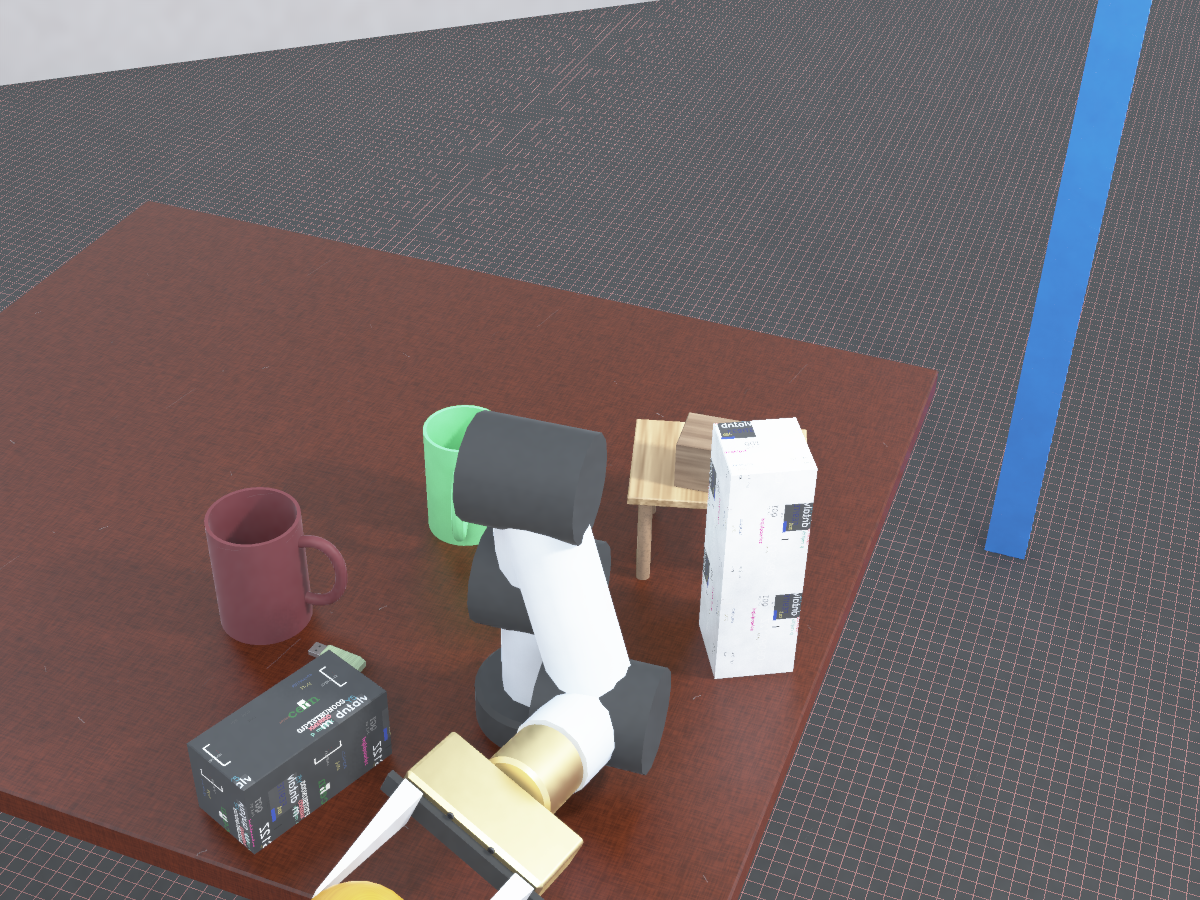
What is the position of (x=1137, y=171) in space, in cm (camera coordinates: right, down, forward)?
(123.5, -64.0, 367.8)

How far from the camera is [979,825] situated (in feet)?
6.976

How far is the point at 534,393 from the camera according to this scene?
1.608m

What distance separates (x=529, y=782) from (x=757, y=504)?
0.275m

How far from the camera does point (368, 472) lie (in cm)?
150.0

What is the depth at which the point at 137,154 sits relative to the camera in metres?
3.668

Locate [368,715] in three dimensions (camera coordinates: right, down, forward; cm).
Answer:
(-17.0, 19.5, 117.3)

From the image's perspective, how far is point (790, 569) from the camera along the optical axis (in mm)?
1228

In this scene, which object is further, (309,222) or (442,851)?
(309,222)

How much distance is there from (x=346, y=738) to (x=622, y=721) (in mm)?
207

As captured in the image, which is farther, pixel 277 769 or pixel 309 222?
pixel 309 222

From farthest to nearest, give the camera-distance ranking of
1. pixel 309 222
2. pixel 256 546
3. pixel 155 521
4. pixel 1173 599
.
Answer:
pixel 309 222 → pixel 1173 599 → pixel 155 521 → pixel 256 546

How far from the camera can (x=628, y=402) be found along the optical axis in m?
1.598

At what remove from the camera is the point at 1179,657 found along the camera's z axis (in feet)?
7.842

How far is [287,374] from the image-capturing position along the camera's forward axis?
1.629 meters

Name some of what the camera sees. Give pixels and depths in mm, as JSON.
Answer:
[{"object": "mug", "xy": [265, 571], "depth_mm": 1267}]

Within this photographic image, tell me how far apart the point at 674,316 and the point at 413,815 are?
2.697 feet

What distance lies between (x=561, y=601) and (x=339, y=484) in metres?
0.448
